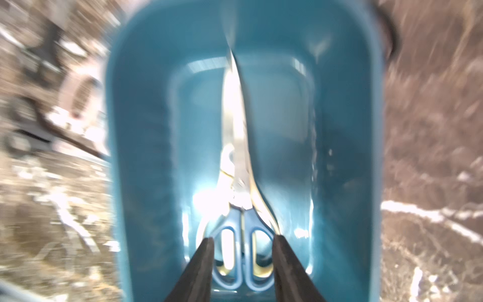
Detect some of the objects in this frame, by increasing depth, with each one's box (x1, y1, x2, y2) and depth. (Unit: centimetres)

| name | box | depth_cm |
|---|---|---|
| blue plastic bin | [106, 0, 383, 302] | 15.1 |
| pink plastic object | [48, 0, 150, 155] | 17.9 |

